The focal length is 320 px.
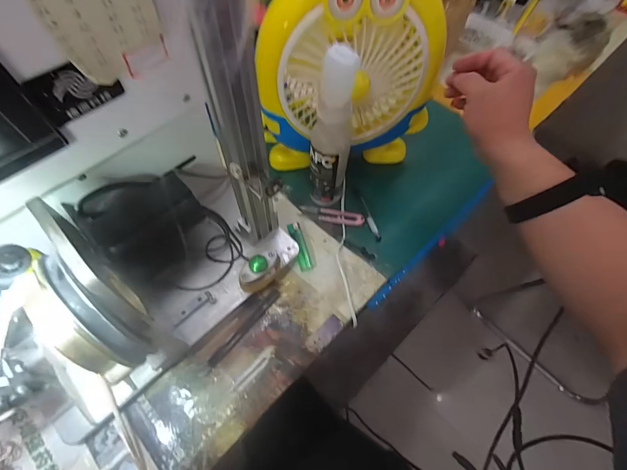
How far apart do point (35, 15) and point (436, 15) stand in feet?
1.260

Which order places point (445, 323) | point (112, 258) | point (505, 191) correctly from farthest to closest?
point (445, 323) > point (505, 191) > point (112, 258)

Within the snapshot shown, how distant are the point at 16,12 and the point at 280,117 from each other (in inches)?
11.53

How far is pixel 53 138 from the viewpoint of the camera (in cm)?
24.5

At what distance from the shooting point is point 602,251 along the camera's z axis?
0.315 meters

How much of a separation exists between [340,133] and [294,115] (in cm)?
8.9

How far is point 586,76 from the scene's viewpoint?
698 mm

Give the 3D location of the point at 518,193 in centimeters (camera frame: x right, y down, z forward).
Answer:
(22.4, -4.4, 35.7)

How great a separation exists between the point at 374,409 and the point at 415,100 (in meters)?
0.930

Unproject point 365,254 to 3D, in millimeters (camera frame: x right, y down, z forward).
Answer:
(72, 29, 447)

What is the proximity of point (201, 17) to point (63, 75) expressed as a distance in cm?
11.9

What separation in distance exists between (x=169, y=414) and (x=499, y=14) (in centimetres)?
97.4

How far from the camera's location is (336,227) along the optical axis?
48.1 cm

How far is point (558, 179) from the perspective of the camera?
32.8cm

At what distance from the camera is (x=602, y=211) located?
0.314m

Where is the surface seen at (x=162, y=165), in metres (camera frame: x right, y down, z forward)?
(-0.190, -0.086, 0.392)

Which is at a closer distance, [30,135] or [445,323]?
[30,135]

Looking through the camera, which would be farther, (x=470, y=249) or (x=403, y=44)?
(x=470, y=249)

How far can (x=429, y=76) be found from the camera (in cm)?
43.5

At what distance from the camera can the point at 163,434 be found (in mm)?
342

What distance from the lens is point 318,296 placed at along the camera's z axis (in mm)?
424

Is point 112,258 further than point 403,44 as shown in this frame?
No

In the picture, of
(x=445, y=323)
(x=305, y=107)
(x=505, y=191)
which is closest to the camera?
(x=505, y=191)
